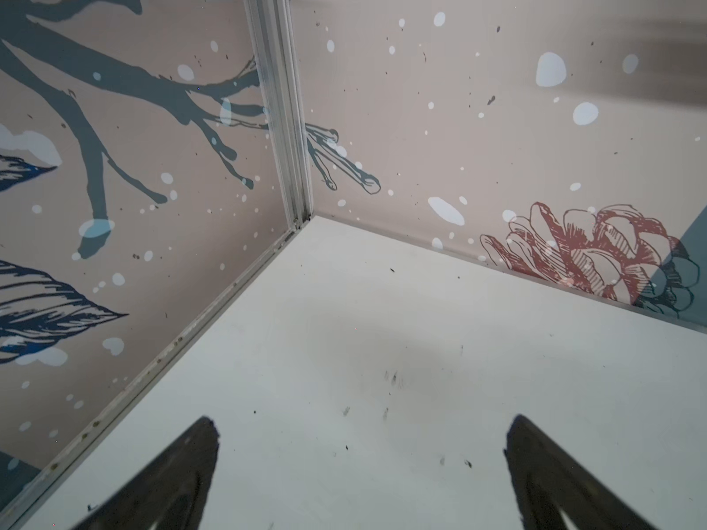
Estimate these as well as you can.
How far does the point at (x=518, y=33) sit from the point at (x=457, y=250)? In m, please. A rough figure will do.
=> 0.28
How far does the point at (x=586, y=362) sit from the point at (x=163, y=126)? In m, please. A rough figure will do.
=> 0.54
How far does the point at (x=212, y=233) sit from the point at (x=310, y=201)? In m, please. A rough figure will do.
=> 0.20
